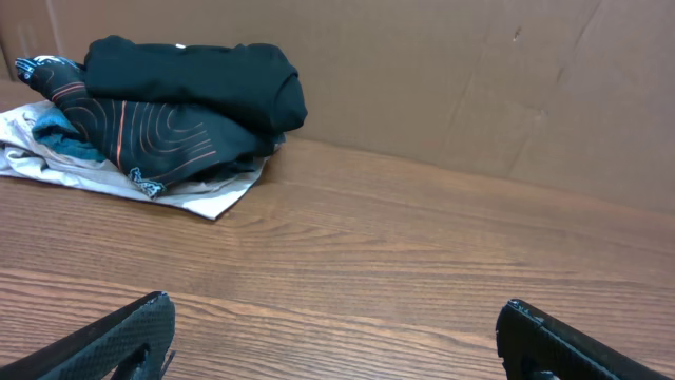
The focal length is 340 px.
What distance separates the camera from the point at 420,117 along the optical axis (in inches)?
23.52

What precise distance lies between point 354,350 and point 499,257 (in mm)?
248

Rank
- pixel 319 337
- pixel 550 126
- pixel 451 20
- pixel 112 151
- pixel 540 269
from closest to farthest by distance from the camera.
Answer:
pixel 319 337, pixel 112 151, pixel 540 269, pixel 451 20, pixel 550 126

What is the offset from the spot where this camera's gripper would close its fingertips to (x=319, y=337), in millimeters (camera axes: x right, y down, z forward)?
(-15, 85, 184)

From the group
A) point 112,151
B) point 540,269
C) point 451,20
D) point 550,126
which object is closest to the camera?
point 112,151

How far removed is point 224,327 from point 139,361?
0.201 meters

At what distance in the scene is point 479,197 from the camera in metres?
0.562

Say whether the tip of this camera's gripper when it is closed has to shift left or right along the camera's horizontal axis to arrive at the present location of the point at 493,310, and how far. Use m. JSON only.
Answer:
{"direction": "right", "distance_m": 0.158}

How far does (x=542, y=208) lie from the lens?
577mm

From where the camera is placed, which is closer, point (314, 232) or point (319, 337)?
point (319, 337)

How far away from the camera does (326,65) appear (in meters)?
0.557

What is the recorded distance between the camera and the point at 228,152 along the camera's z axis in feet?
1.200

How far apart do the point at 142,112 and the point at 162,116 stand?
0.019 metres

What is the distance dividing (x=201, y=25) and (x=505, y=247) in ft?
1.813

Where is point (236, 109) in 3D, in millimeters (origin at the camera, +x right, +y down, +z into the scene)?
(-111, -89, 373)

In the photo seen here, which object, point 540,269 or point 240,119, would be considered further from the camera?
point 540,269

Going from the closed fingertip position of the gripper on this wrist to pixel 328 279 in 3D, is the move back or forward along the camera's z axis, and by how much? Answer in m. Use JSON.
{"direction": "forward", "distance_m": 0.241}

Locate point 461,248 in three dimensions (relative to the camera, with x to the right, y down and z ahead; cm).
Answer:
(15.4, 7.2, 42.9)

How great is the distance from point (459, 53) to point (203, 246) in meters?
0.470

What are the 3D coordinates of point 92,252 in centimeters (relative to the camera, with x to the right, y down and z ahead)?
(-22.0, 5.5, 30.2)

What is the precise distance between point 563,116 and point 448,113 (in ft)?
0.658

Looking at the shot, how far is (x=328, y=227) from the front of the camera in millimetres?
408

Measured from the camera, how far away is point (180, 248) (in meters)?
0.329

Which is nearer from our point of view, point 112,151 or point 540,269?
point 112,151

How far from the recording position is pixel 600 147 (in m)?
0.618

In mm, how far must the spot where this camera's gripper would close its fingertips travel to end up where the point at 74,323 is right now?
250

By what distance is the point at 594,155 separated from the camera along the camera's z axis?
24.69 inches
